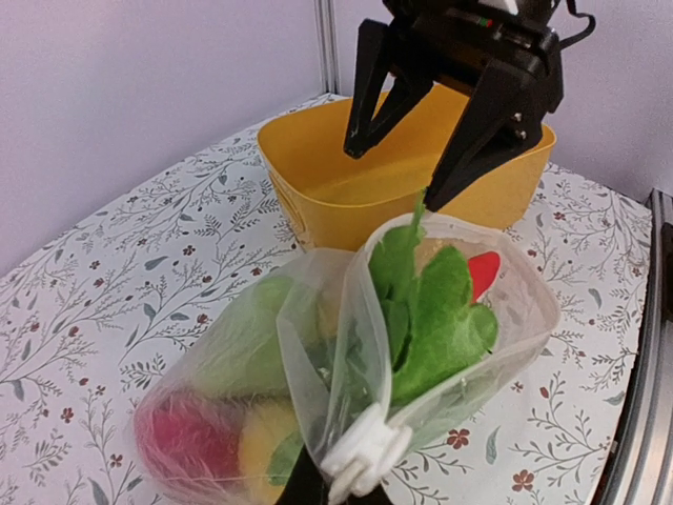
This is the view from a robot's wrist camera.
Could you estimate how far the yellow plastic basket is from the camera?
0.456 meters
